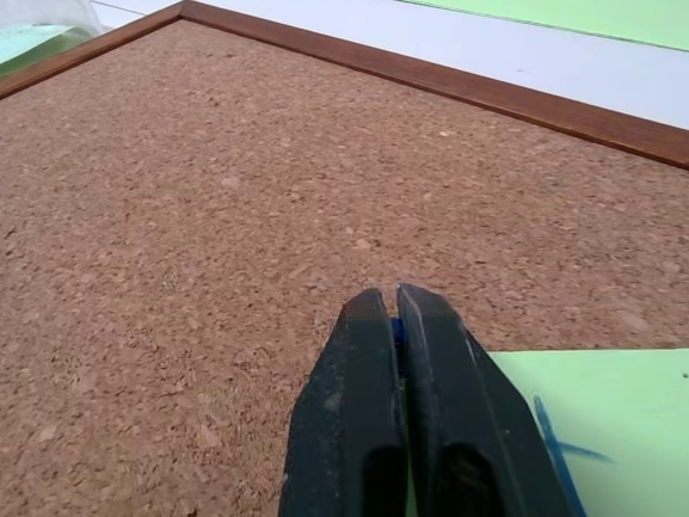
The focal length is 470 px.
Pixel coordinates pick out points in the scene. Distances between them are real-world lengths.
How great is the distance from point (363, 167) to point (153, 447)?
0.100 m

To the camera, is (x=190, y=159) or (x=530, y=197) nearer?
(x=530, y=197)

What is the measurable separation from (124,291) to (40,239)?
42mm

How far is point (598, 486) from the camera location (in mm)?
82

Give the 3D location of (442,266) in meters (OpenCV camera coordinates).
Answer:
(0.025, 0.002, 0.122)

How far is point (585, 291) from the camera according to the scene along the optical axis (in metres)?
0.113

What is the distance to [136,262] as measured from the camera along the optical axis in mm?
133

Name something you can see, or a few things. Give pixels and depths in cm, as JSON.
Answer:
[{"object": "green note", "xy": [614, 420], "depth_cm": 9.2}, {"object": "pushpin", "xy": [392, 330], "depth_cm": 8.3}]

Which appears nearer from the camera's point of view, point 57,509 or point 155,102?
point 57,509

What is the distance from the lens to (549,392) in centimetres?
9.6

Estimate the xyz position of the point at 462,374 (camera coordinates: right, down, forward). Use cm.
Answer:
(1.8, 1.7, 7.1)

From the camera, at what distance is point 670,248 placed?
0.120 metres

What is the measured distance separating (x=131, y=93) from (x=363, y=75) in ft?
0.335

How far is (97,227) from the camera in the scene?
145mm

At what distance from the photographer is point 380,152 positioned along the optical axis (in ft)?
0.519

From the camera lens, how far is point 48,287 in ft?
0.424

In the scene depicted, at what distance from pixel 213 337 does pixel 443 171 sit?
0.282 ft

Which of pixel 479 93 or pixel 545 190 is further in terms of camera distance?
pixel 479 93
